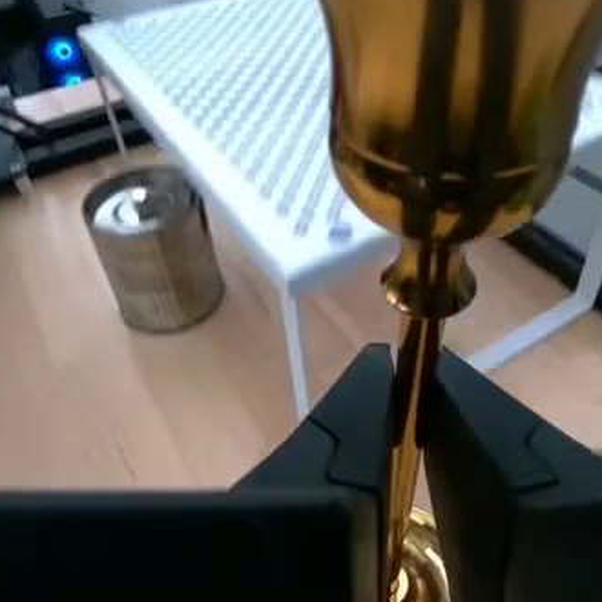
est. length of the silver tin: 11 centimetres.
estimated width of the silver tin: 7 centimetres.
the tall shiny gold metal candlestick at (469,24) vs the silver tin closest: The tall shiny gold metal candlestick.
